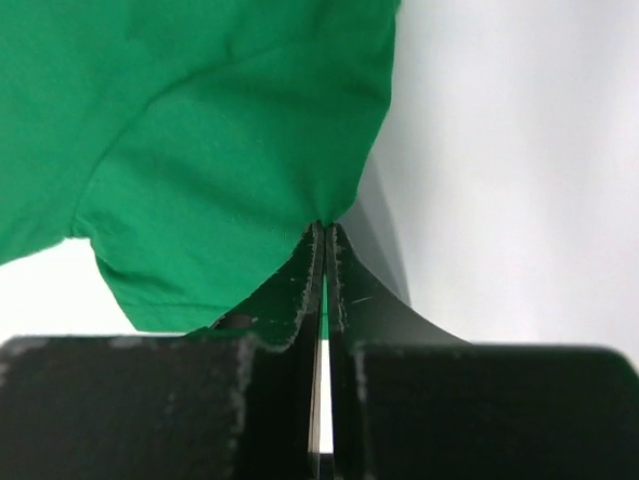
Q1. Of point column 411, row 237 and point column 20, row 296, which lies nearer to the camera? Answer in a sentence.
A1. Comparing how far point column 411, row 237 and point column 20, row 296 are from the camera, the nearer is point column 411, row 237.

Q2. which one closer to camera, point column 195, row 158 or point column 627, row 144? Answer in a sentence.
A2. In the depth comparison of point column 195, row 158 and point column 627, row 144, the closer one is point column 627, row 144.

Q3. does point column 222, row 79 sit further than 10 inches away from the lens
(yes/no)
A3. No.

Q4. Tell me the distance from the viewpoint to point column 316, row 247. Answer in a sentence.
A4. From the lens, point column 316, row 247 is about 5.5 inches away.

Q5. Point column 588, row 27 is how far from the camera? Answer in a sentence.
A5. Relative to the camera, point column 588, row 27 sits at a depth of 6.0 inches.

